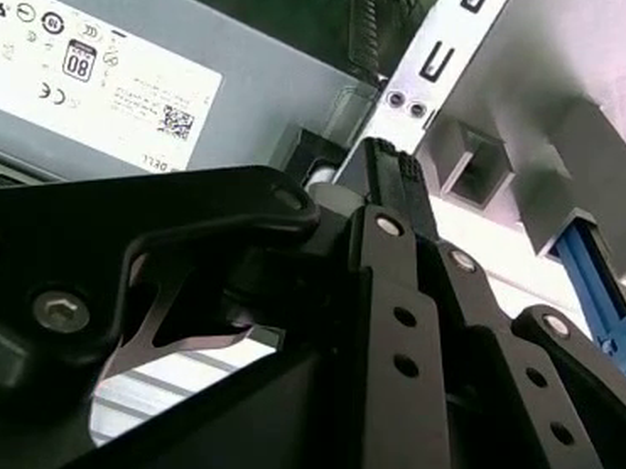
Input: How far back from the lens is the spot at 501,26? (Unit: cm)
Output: Somewhere near 34.4cm.
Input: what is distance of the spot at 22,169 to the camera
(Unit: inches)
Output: Looks like 9.0in.
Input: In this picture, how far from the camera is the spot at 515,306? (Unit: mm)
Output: Its depth is about 448mm.
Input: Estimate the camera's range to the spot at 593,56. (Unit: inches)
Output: I'd estimate 13.7in.
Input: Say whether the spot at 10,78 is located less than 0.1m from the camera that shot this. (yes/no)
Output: No
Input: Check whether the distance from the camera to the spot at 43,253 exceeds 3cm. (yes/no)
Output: Yes
